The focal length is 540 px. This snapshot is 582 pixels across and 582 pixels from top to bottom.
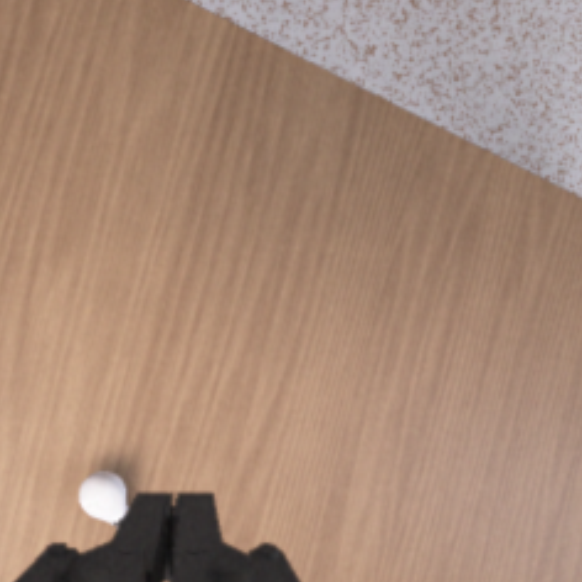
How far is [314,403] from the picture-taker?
1.173 ft

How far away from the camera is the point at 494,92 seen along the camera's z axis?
1384mm

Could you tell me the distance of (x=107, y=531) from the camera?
0.29m

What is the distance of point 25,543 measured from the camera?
0.875ft

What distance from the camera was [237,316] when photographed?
1.111 feet

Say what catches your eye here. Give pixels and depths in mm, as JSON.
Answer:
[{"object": "bulb", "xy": [104, 496], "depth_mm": 266}]
